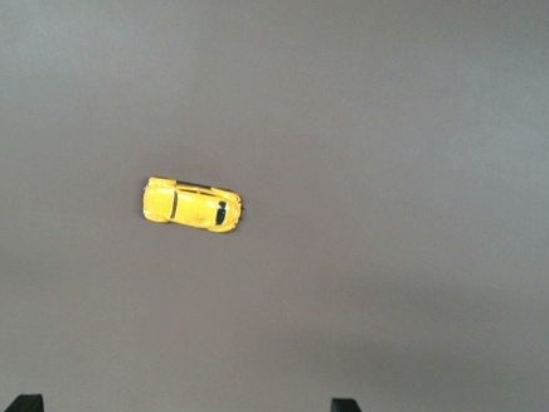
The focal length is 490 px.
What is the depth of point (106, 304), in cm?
57.2
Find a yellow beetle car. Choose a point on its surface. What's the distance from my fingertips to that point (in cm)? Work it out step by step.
Where the fingertips would meet: at (191, 408), depth ≈ 16.4 cm
Yellow beetle car: at (193, 203), depth ≈ 50.6 cm
Forward = object depth - fingertip depth = 50.6 - 16.4 = 34.2 cm
Right of the fingertips ≈ -2.0 cm
Down from the fingertips ≈ -8.8 cm
Straight-line distance = sqrt(forward^2 + right^2 + down^2) = sqrt(34.2^2 + (-2.0)^2 + (-8.8)^2) = 35.4 cm
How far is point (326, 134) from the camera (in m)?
0.522
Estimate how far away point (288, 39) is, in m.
0.506
